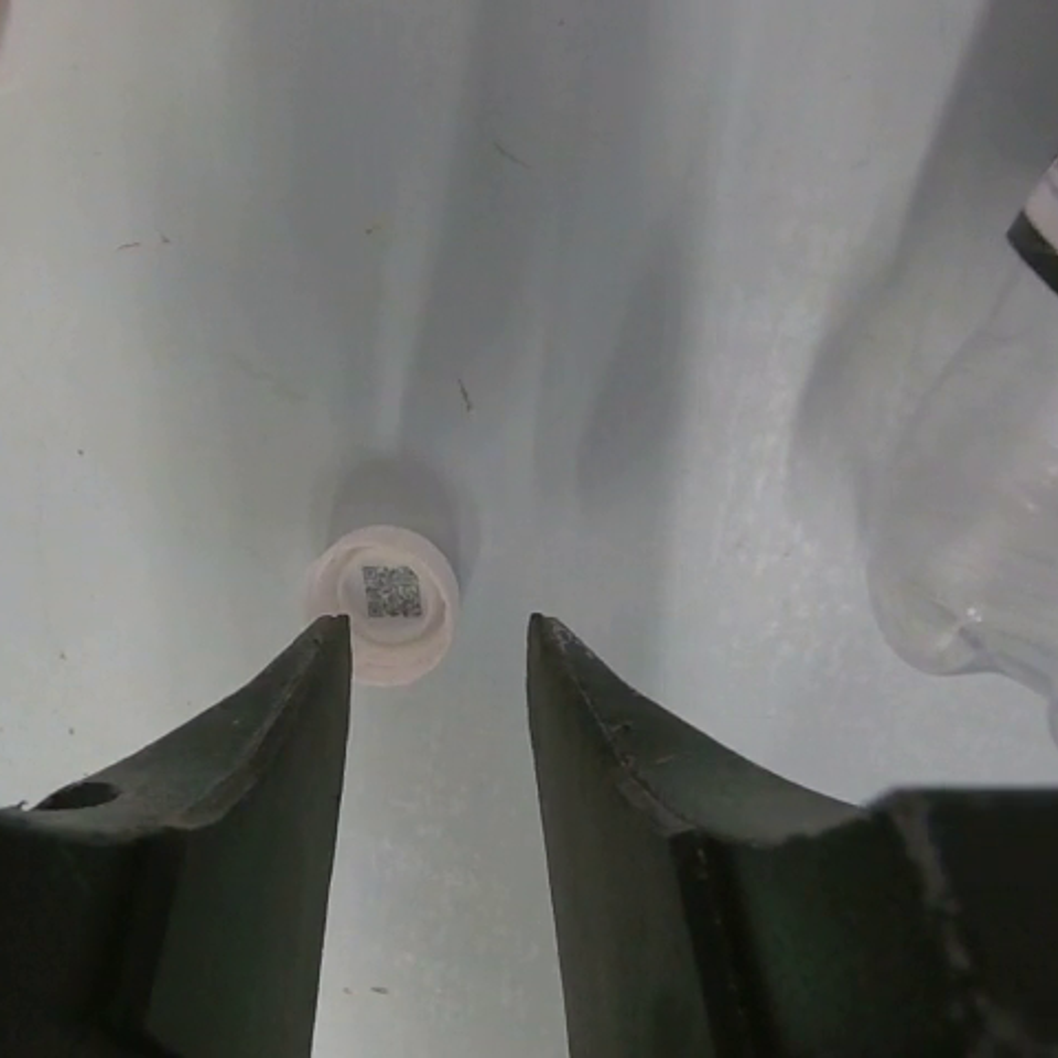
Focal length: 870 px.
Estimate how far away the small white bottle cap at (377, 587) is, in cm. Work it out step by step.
Physical size ≈ 3.3 cm
Edge pixels: (340, 538), (435, 665)
Size in pixels = √((435 - 340)² + (665 - 538)²) = 159 px
Distance from the camera = focal length × physical size / size in pixels = 870 × 3.3 / 159 = 18.1 cm
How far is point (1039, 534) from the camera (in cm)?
14.7
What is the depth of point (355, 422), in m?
0.17
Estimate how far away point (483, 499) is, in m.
0.17
